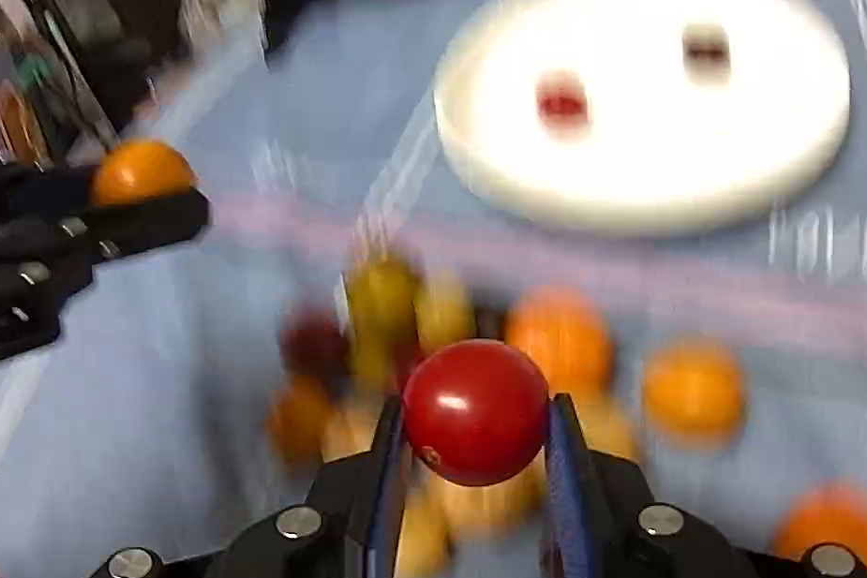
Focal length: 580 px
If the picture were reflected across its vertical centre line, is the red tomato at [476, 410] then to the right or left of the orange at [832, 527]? right
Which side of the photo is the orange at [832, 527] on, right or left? right
